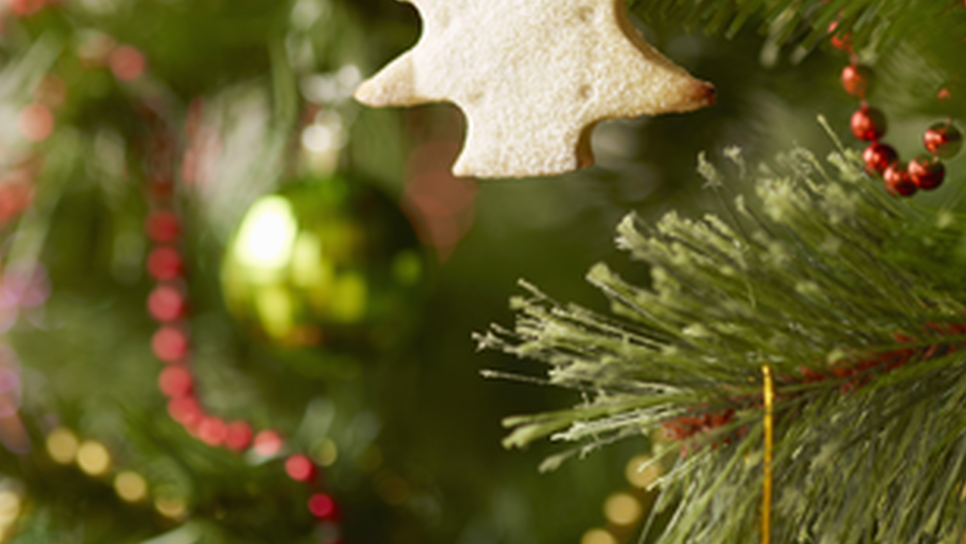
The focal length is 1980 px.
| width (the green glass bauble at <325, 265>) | 6 cm |
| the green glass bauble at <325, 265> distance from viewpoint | 56 cm |
